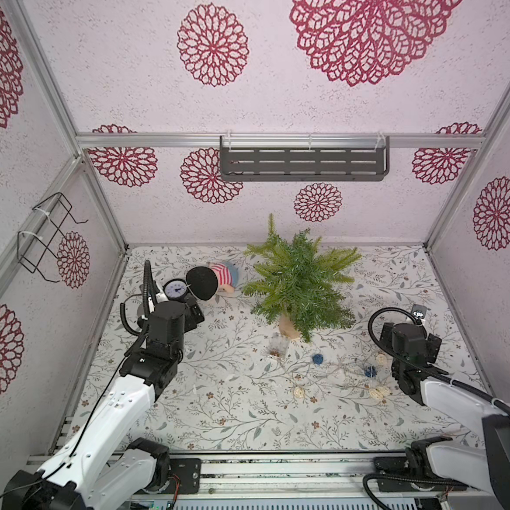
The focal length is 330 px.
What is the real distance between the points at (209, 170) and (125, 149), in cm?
25.7
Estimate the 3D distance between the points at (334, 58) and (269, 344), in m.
0.777
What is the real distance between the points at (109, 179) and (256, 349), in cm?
72.2
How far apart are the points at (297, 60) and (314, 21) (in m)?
0.085
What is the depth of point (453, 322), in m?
1.026
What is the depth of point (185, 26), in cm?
75.1
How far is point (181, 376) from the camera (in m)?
0.915
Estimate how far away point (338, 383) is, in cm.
90.4
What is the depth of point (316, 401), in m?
0.873
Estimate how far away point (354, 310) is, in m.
1.056
